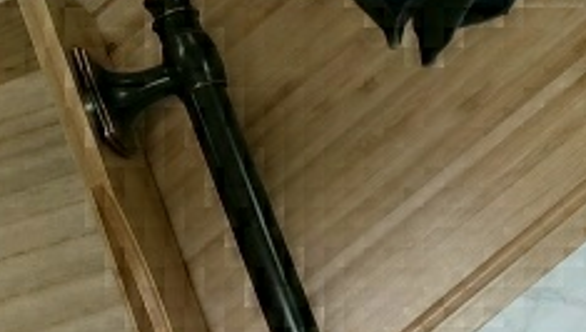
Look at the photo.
Q: How far does the long black handle at pixel (250, 225) lie from the point of view of this shot?
A: 36.2 centimetres
Q: between point (51, 71) and point (230, 290) which is further from camera
A: Point (230, 290)
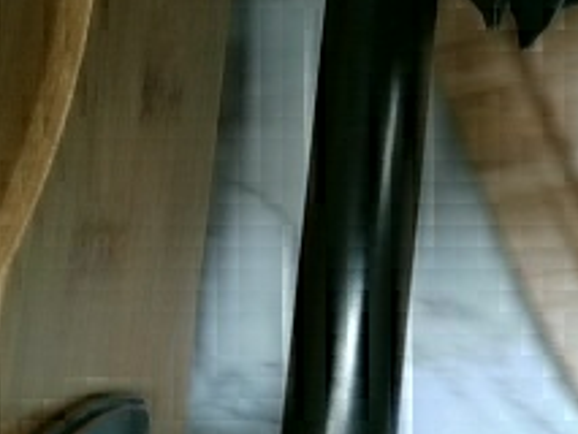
Q: How far does point (229, 136) lie from the point of view of this shot?
A: 25.2 centimetres
